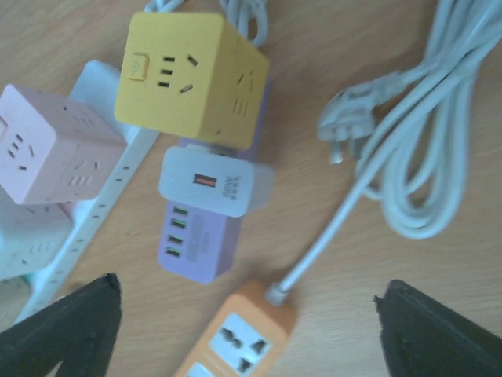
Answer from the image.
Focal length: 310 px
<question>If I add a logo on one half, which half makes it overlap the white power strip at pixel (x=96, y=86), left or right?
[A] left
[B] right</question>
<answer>[A]</answer>
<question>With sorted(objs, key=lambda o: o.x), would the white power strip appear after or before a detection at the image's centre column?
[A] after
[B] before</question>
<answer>[B]</answer>
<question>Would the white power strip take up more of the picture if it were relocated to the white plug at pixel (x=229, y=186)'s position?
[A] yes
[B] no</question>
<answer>[A]</answer>
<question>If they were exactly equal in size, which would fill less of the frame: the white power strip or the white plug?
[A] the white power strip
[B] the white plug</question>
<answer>[A]</answer>
